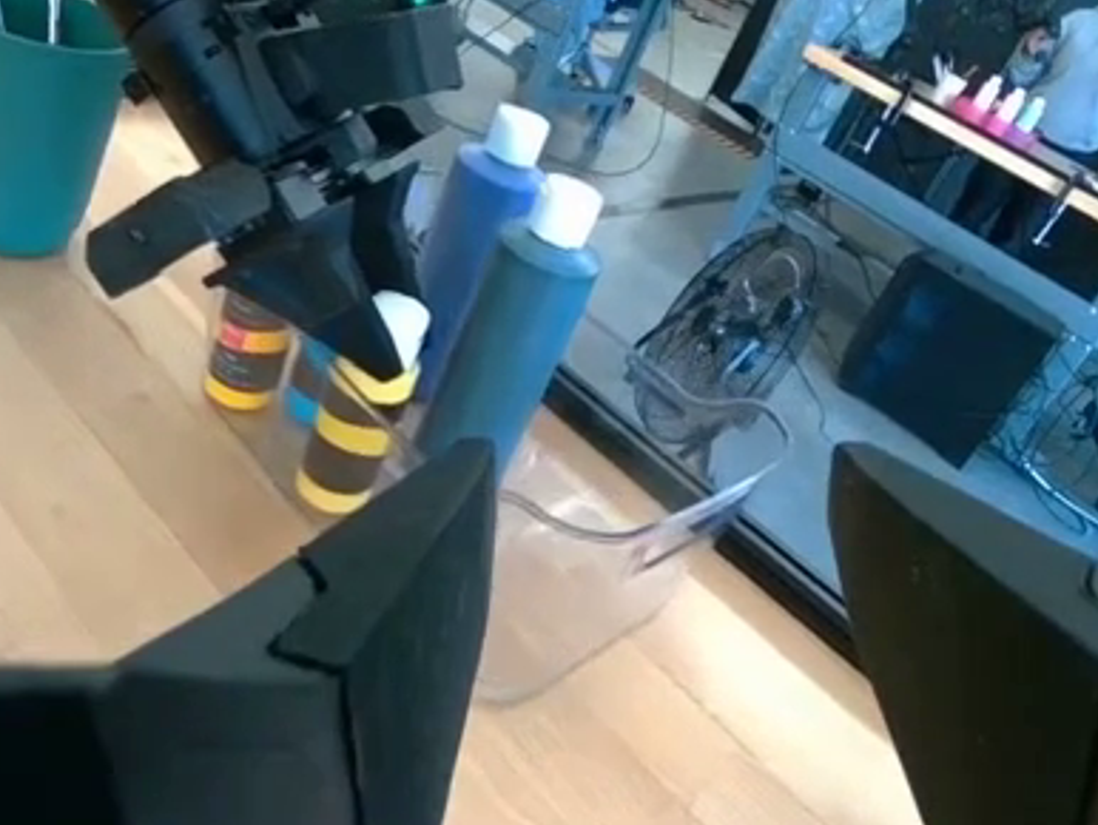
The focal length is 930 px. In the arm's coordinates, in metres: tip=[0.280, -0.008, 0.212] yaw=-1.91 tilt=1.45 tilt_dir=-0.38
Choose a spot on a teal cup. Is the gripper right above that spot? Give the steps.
Teal cup: pixel (32, 92)
Going straight down, the gripper lands: below the picture
Error right in the picture ≈ -0.239 m
Error up in the picture ≈ 0.338 m
Picture right, in the arm's axes = (cos(yaw), sin(yaw)) = (cos(-1.91), sin(-1.91)) = (-0.333, -0.943)
Picture up, in the arm's axes = (-sin(yaw), cos(yaw)) = (0.943, -0.333)
Move = error right · picture right + error up · picture up = -0.239 · (-0.333, -0.943) + 0.338 · (0.943, -0.333) = (0.398, 0.113) m
New position = tip + move = (0.280, -0.008) + (0.398, 0.113) = (0.678, 0.105) m
Distance to move = √(0.398² + 0.113²) = 0.414 m
Lined up (within 0.02 m)? 0.414 ≥ 0.02, so no
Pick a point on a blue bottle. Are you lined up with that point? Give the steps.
Blue bottle: pixel (544, 268)
Going straight down, the gripper lands: below the picture
Error right in the picture ≈ 0.005 m
Error up in the picture ≈ 0.262 m
Picture right, in the arm's axes = (cos(yaw), sin(yaw)) = (cos(-1.91), sin(-1.91)) = (-0.333, -0.943)
Picture up, in the arm's axes = (-sin(yaw), cos(yaw)) = (0.943, -0.333)
Move = error right · picture right + error up · picture up = 0.005 · (-0.333, -0.943) + 0.262 · (0.943, -0.333) = (0.245, -0.092) m
New position = tip + move = (0.280, -0.008) + (0.245, -0.092) = (0.525, -0.100) m
Distance to move = √(0.245² + (-0.092)²) = 0.262 m
Lined up (within 0.02 m)? 0.262 ≥ 0.02, so no
